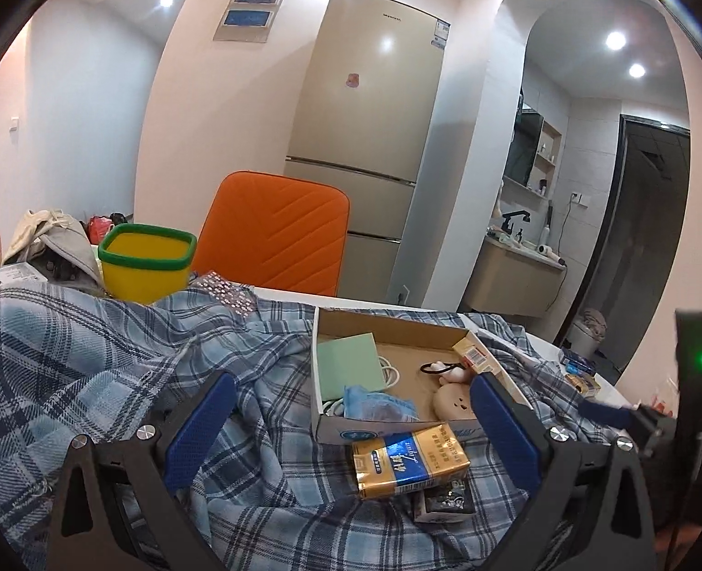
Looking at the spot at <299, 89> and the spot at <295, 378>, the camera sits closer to the spot at <295, 378>.
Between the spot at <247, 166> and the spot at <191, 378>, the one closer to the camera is the spot at <191, 378>.
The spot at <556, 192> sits 175.1cm from the camera.
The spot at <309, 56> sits 115.1cm from the camera.
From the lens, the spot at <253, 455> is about 18.1cm away.
